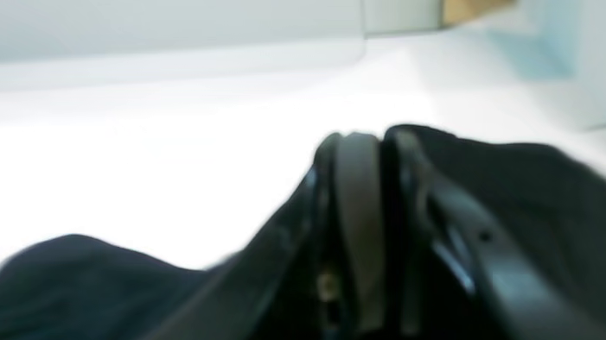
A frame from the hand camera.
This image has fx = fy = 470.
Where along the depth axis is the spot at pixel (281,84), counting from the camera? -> 0.549 m.
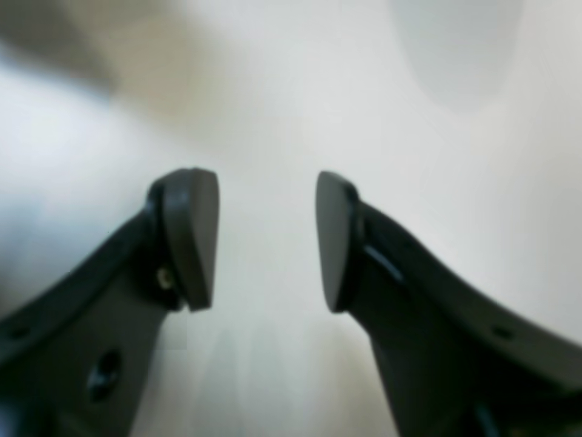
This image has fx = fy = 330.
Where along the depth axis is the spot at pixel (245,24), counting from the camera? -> 0.220 m.
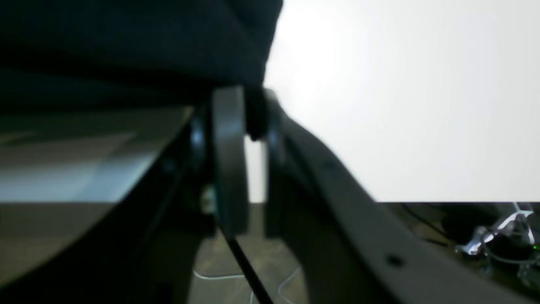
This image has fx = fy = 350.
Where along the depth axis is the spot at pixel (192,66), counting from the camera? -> 0.131 m.
